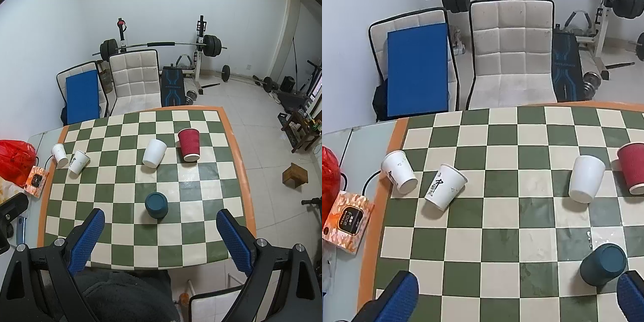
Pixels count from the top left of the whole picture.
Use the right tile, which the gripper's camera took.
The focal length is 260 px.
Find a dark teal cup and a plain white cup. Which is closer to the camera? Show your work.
Dark teal cup: pixel (603, 265), depth: about 42.0 cm
Plain white cup: pixel (586, 178), depth: about 54.6 cm
Comparison: 42.0 < 54.6
Closer to the camera: dark teal cup
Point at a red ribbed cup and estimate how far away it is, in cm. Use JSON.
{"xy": [635, 168], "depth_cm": 56.2}
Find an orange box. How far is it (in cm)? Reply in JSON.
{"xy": [347, 222], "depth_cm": 50.8}
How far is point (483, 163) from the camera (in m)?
0.639
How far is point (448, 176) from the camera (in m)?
0.547
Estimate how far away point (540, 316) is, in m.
0.478
